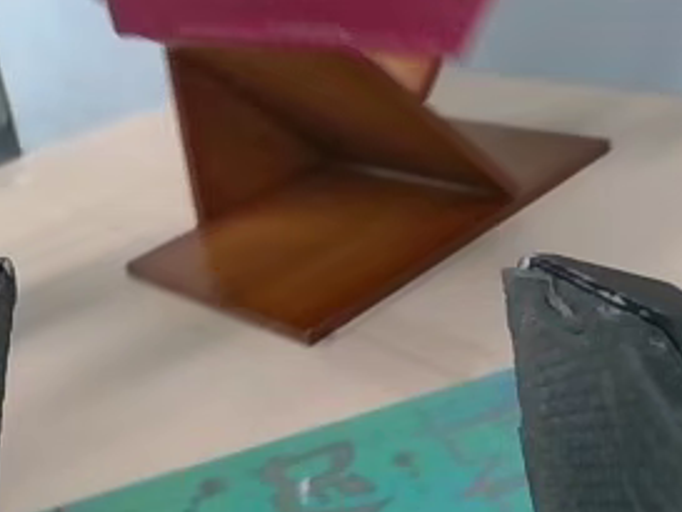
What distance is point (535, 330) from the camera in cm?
10.2

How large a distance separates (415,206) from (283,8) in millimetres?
243

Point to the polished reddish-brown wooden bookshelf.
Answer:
[343,191]

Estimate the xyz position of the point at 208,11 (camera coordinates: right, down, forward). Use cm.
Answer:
(-5.4, -10.0, 39.7)

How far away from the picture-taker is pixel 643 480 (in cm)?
7.9

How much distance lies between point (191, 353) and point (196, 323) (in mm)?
31

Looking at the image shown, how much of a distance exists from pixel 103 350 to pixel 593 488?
45.9cm

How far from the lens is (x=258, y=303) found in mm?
529

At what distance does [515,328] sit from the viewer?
0.357ft

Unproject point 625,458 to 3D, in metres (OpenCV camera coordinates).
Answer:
(0.021, 0.015, 0.082)

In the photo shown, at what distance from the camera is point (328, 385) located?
1.537 feet

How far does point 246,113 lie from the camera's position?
2.066ft

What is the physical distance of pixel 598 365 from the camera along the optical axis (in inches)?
3.43

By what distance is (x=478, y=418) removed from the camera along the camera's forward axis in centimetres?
39.0

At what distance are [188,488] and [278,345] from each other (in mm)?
136
